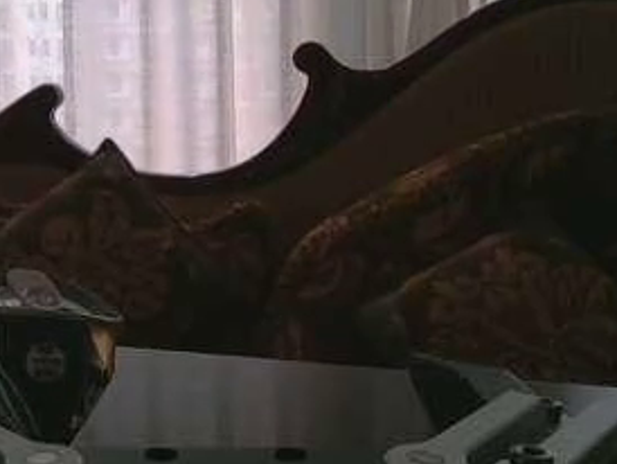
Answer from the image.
If you stretched a string from the can @ <37, 348> straight to the spot at pixel <573, 5>, how long would it be?
1.49 m
Next: depth of the spot at pixel <124, 136> minus depth of the spot at pixel <573, 5>.
0.77 m
How far does the camera sit from the can @ <37, 348>?
0.25 m
Tell me which of the spot at pixel <176, 10> and the spot at pixel <210, 422> is more distant from the lens.
the spot at pixel <176, 10>
Report the point-to-point distance between the spot at pixel <124, 136> and the spot at pixel <210, 422>.
2.00 m
Distance of the spot at pixel <158, 12> from the lens?
2.27 m
